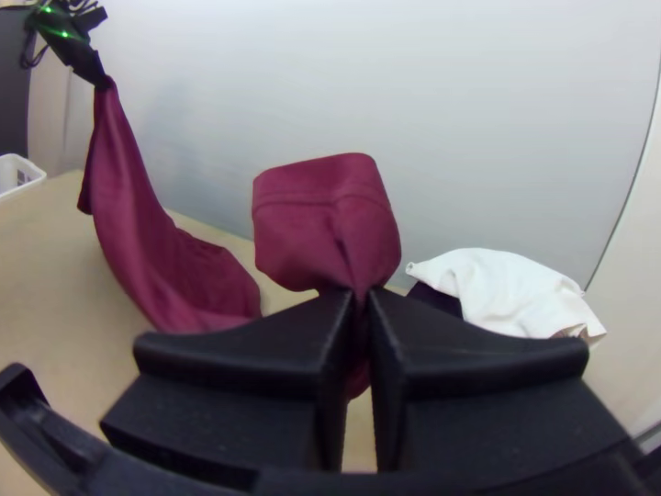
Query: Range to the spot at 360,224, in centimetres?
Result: about 10.8 centimetres
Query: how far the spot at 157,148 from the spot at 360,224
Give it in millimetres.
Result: about 880 millimetres
